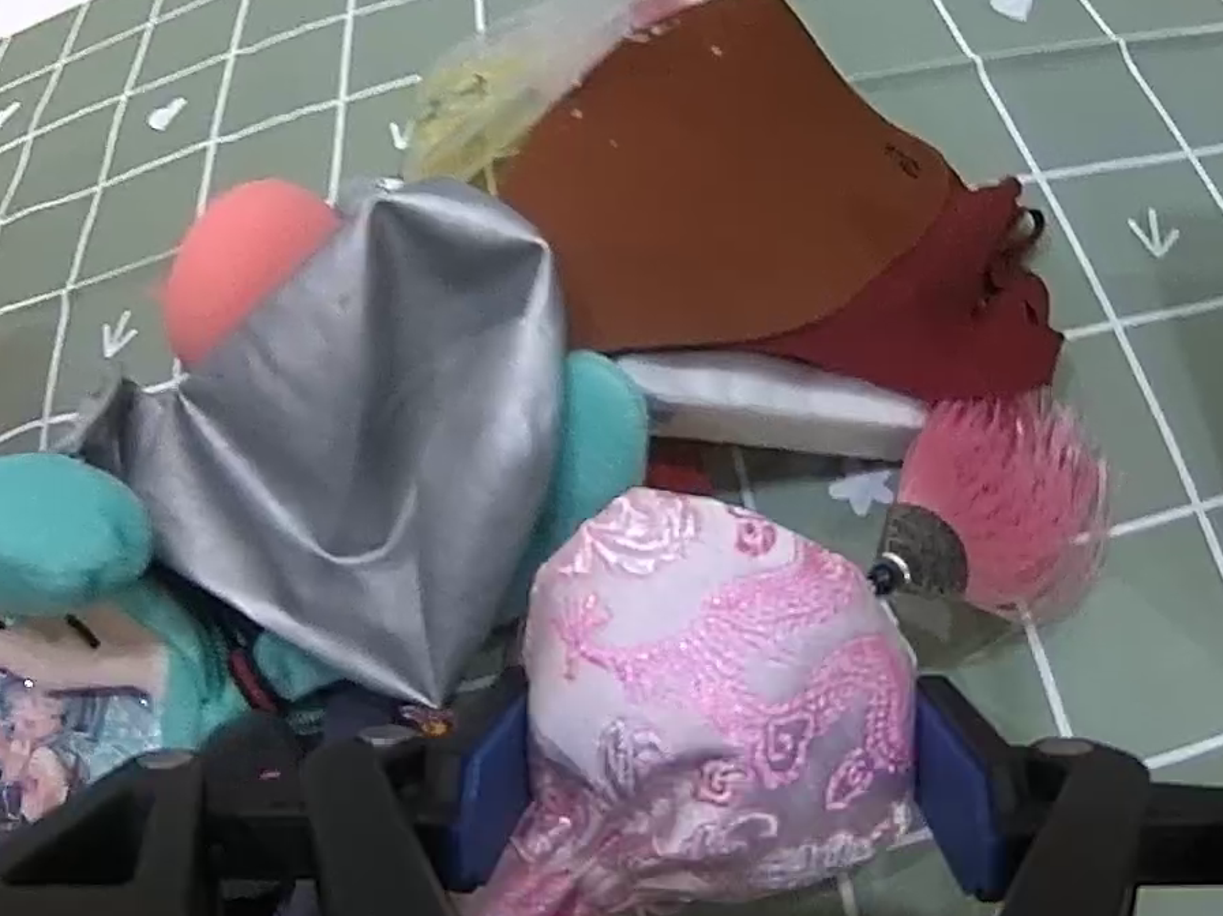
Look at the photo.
**Question:** the pink brocade pouch how wide
**Answer:** 5.1 centimeters

**Question:** which is nearer, the pink brocade pouch or the silver cloth at 346,475
**Answer:** the pink brocade pouch

